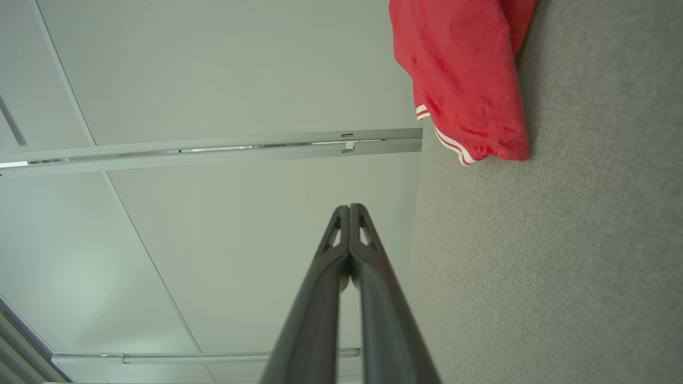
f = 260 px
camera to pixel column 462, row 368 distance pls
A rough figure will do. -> approx. 26 cm
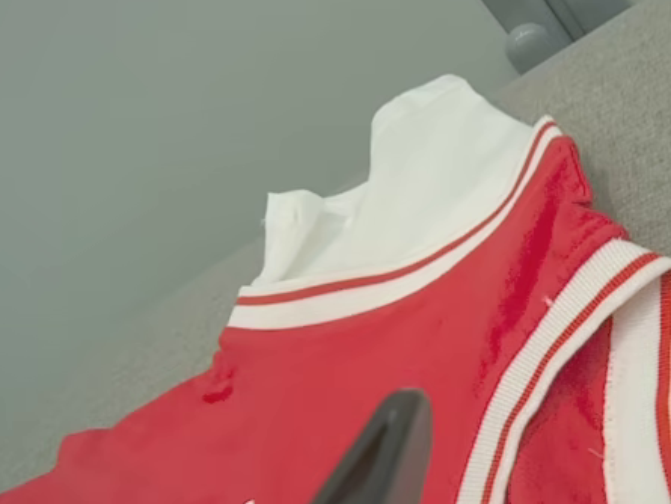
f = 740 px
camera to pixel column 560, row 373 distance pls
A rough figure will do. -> approx. 18 cm
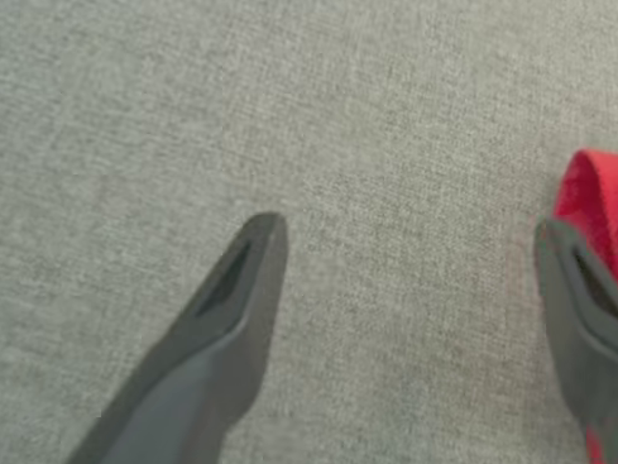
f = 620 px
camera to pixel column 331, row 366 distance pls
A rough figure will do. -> approx. 14 cm
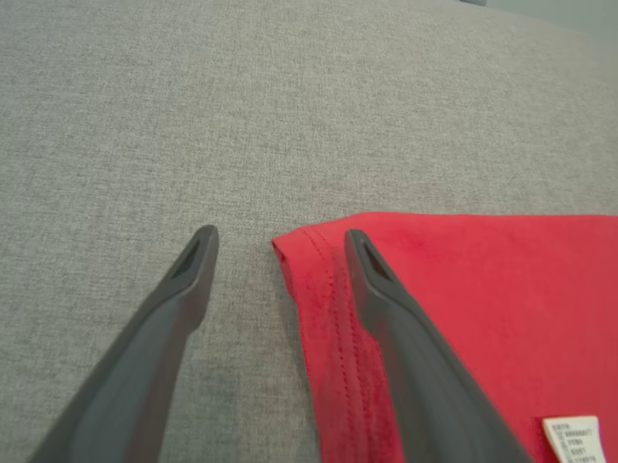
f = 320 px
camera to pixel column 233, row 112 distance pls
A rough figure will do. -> approx. 15 cm
